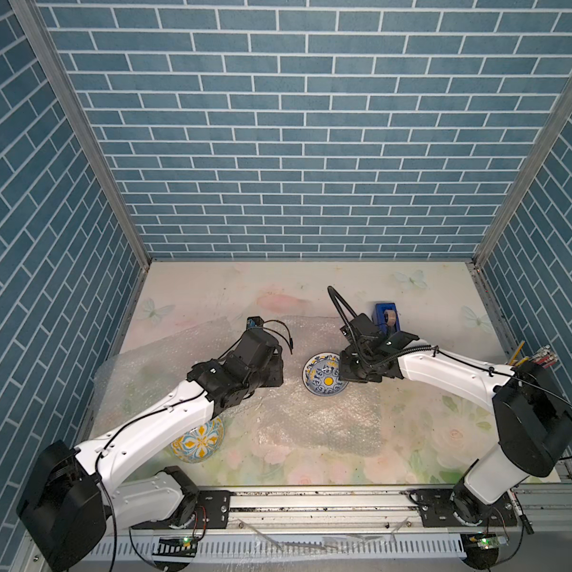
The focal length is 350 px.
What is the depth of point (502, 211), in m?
1.11
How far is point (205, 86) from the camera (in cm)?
83.5
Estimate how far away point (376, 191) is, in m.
1.06
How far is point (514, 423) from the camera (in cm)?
45.4
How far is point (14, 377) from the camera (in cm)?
69.0
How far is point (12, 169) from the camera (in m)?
0.69
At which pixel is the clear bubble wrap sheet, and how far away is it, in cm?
(147, 361), 98.1 cm
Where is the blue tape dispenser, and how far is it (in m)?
(380, 308), 1.025 m
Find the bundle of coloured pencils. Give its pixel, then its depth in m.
(515, 360), 0.854 m
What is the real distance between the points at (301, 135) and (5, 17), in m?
0.64
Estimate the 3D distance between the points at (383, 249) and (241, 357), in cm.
79.1
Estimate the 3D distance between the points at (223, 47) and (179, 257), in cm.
70.0
